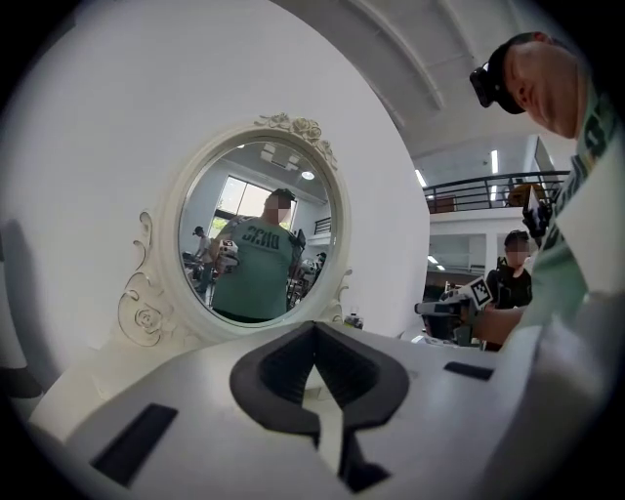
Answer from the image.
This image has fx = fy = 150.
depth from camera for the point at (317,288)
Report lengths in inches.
18.4in from the camera.
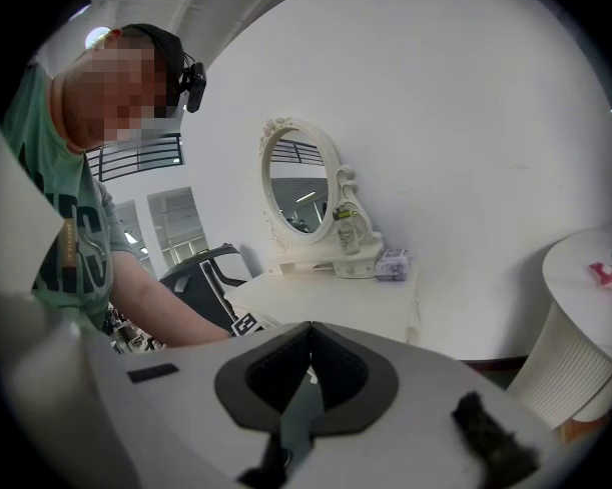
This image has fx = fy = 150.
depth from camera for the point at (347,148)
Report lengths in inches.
21.7in from the camera.
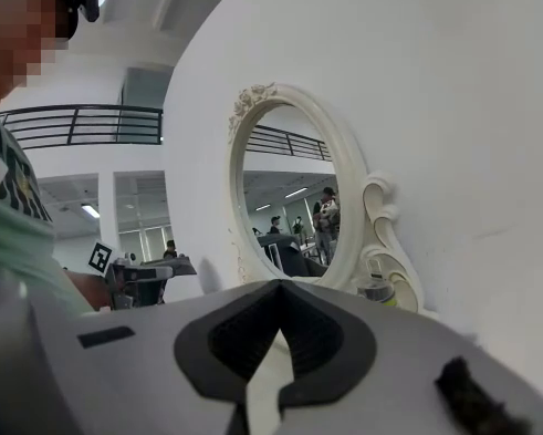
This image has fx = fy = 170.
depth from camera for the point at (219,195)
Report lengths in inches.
32.3in from the camera.
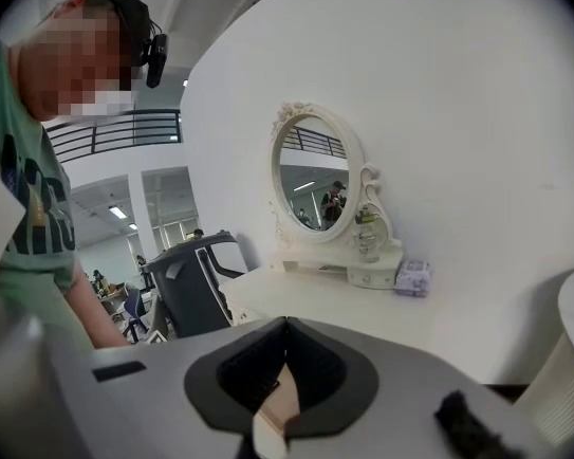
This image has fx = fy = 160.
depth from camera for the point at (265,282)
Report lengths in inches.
31.6in from the camera.
